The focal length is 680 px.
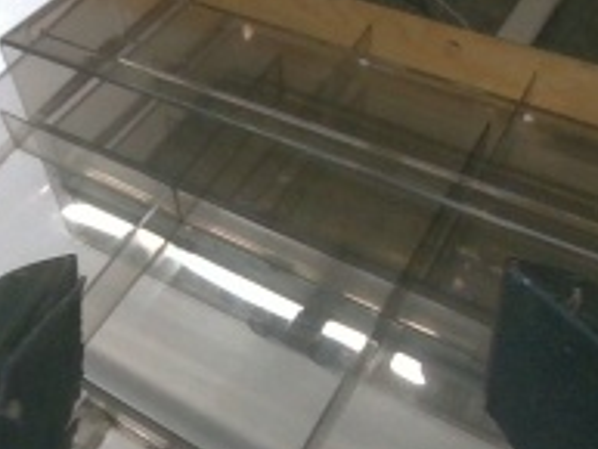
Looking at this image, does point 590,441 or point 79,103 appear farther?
point 79,103

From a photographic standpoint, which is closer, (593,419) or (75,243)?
(593,419)

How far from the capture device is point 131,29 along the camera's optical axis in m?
0.264

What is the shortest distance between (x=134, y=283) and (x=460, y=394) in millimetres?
136

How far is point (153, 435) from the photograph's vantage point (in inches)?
5.73

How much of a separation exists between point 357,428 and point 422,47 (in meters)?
0.157

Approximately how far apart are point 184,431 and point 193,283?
66 mm

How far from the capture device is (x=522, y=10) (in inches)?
10.48

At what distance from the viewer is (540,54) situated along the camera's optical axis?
269 millimetres

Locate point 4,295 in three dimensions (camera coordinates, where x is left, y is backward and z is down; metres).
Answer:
(0.038, -0.083, 0.009)

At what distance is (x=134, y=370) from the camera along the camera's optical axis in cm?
25.5

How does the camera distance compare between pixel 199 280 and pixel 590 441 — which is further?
pixel 199 280

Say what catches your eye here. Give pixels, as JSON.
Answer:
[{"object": "smoked clear plastic drawer organizer", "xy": [556, 85]}]

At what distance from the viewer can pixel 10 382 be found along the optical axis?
6.9cm

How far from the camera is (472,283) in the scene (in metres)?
0.184

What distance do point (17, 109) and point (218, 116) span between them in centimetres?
8.0

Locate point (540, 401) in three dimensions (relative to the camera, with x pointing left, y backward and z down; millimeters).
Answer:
(-31, -91, 23)

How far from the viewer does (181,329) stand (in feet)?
0.877
